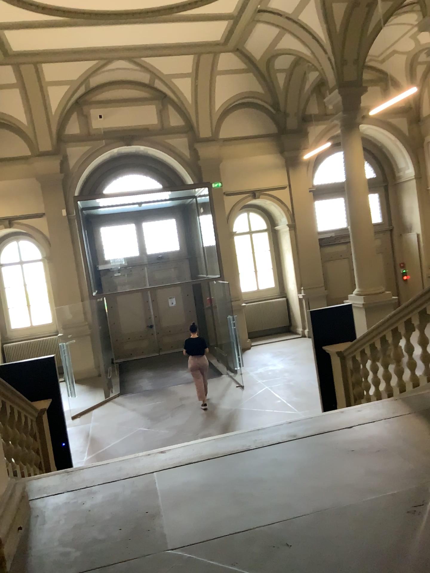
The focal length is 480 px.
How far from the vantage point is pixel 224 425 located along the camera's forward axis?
4.74 m

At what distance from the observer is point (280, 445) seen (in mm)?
3686

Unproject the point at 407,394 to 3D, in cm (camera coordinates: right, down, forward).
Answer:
(173, 98, 430)

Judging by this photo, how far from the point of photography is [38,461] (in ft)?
14.0

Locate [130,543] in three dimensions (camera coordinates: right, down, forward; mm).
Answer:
(-478, 1442, 2656)

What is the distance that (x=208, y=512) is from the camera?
9.33ft

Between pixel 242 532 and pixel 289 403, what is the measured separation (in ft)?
8.04

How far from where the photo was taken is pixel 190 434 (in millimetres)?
4727

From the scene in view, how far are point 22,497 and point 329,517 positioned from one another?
191cm

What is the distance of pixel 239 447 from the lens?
3719 millimetres

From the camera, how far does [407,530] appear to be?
2.43 m

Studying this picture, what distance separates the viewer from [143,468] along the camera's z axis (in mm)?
3594

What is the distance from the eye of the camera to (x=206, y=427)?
4.78 meters

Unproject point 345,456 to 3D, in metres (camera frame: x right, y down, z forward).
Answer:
(0.90, 1.20, 3.33)
